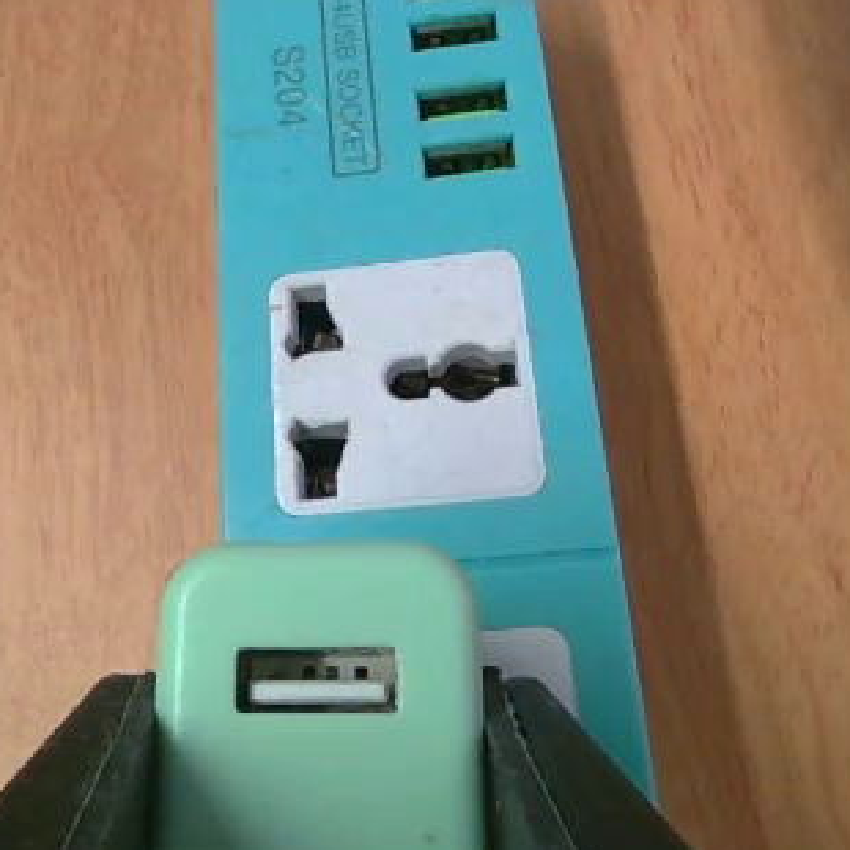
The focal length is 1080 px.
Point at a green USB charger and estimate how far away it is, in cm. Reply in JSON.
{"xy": [319, 637], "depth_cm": 8.3}
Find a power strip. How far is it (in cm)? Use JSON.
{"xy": [401, 201], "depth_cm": 15.0}
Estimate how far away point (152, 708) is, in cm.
8.3
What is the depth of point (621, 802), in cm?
6.8
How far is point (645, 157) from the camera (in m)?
0.18
